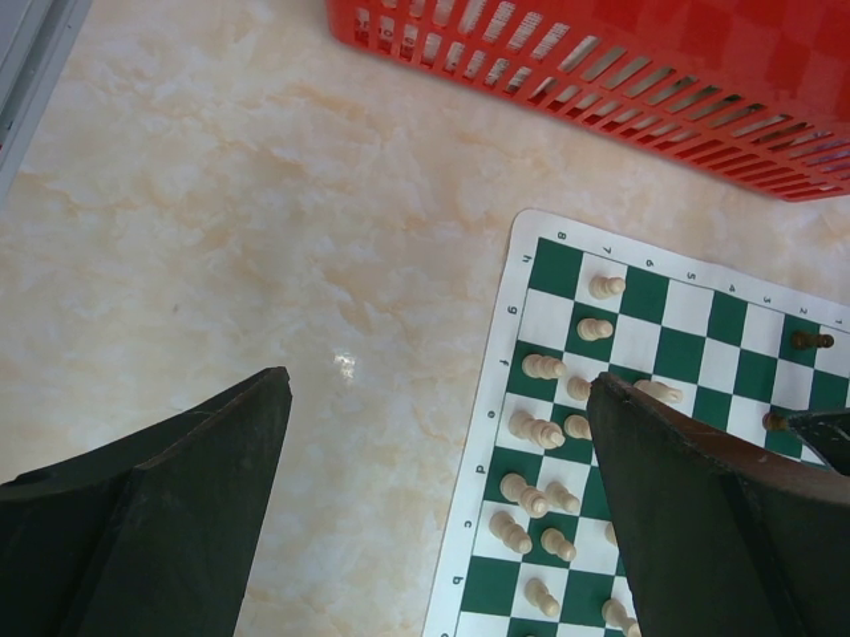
Relative to my fingertips, how far to the side is the cream turned chessmen at x=514, y=487 (meters)? Round it. Answer: 0.05 meters right, more or less.
Relative to my fingertips, how far to the side is the board at x=704, y=328 (meters)? Round it. Answer: 0.21 meters right, more or less.
Relative to my fingertips, how far to the side is the dark pawn at x=801, y=341 (meters)? Round it. Answer: 0.29 meters right, more or less.
In gripper-forward terms, how far away is the board at x=704, y=328 from the tips (meters)? Round it. Answer: About 0.17 meters, forward only.
Estimate how much forward motion is left before the fingertips draw even with the cream turned chessmen at x=514, y=487. Answer in meters. Round it. Answer: 0.05 meters more.
What advance is still needed to bring the fingertips level with the dark pawn at x=801, y=341 (meters)? Round it. Answer: 0.17 meters.
